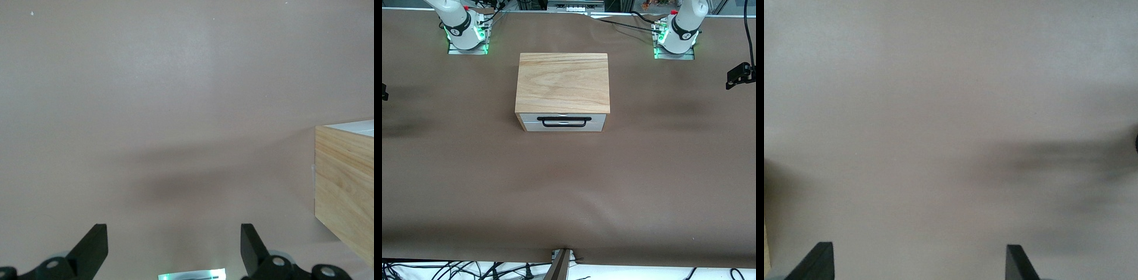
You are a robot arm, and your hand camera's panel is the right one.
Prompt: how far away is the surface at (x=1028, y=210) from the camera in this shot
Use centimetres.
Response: about 61.5 centimetres

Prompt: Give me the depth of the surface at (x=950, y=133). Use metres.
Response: about 0.571 metres

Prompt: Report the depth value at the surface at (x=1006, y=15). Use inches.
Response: about 20.9 inches

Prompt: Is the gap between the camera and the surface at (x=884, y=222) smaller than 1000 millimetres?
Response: yep

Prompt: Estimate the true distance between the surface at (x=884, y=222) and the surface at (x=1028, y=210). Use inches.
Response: about 11.8 inches

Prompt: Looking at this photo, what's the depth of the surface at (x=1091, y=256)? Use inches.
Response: about 25.5 inches

